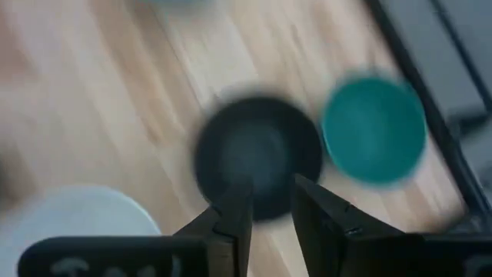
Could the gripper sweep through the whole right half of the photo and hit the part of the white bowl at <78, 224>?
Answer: no
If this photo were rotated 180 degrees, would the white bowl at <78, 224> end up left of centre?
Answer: no
